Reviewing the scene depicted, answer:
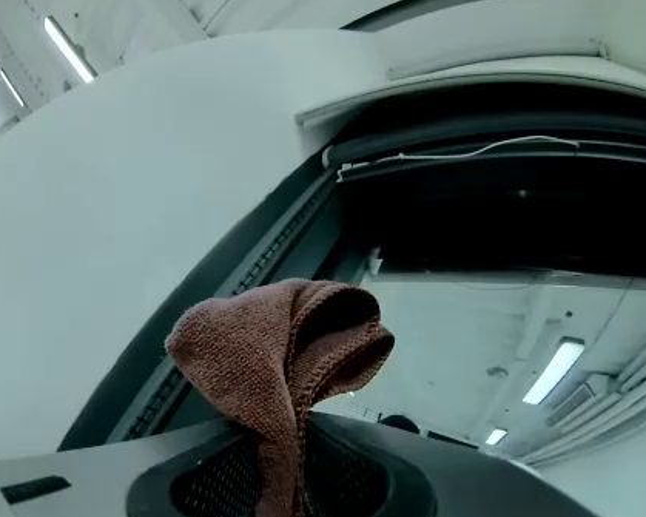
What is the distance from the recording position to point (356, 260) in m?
0.454

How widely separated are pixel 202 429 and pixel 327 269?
0.321 metres

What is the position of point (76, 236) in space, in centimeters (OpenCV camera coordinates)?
(-22.0, -3.2, 14.6)

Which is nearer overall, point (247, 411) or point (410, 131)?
point (247, 411)

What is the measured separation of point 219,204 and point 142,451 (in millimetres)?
276

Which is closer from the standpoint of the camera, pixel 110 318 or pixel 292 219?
pixel 110 318

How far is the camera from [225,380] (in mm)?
71

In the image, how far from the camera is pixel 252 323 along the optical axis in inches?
3.32

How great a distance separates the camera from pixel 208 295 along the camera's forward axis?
244 millimetres

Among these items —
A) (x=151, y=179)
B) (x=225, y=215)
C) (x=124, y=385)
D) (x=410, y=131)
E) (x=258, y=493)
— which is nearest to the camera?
(x=258, y=493)

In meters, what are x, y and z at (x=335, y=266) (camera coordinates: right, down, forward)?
(0.021, 0.013, 0.395)

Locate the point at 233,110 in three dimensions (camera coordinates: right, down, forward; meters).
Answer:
(-0.116, -0.210, 0.292)

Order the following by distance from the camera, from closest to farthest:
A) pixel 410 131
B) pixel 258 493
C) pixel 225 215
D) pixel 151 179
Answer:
1. pixel 258 493
2. pixel 151 179
3. pixel 225 215
4. pixel 410 131

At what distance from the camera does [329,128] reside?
0.470 m

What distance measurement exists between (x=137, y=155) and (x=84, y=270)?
130mm

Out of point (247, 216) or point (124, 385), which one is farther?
point (247, 216)

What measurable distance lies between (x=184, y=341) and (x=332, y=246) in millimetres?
324

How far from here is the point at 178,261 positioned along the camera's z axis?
0.751 feet

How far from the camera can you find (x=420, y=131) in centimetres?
32.8

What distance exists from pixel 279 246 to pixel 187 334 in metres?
0.227

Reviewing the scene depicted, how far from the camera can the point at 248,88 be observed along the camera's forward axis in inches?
12.28

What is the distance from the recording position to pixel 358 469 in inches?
2.24

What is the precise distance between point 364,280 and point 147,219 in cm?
46.6
